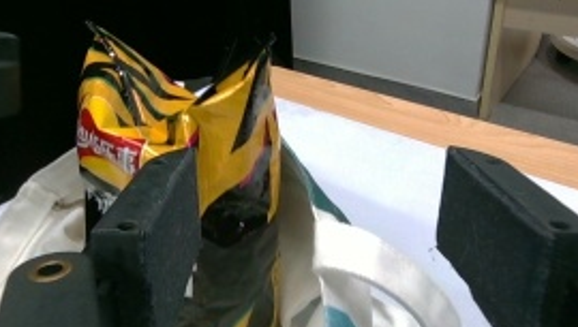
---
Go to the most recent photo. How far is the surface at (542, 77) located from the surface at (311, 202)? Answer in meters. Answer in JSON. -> {"answer_m": 1.809}
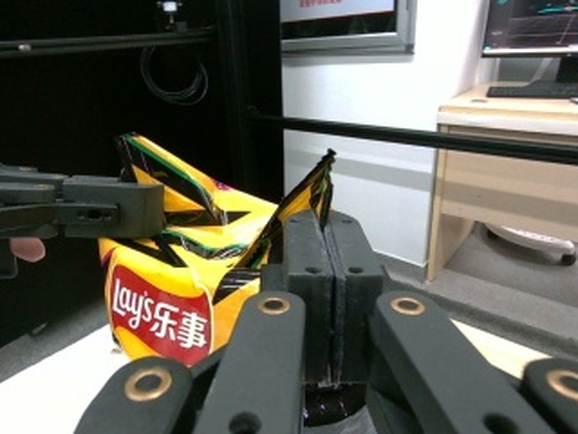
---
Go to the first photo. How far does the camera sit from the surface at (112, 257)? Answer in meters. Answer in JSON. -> {"answer_m": 0.069}
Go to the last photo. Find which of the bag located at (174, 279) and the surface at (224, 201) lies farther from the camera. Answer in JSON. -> {"answer": "surface at (224, 201)"}
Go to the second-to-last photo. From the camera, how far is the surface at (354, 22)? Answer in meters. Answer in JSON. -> {"answer_m": 1.631}
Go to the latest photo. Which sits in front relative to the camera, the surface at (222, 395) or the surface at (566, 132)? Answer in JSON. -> {"answer": "surface at (222, 395)"}
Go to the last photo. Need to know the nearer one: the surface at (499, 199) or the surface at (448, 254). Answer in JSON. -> {"answer": "surface at (499, 199)"}
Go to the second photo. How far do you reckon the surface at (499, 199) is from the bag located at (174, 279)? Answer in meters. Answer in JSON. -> {"answer_m": 1.475}
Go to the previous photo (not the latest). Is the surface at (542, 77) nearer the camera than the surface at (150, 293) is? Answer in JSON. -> {"answer": false}
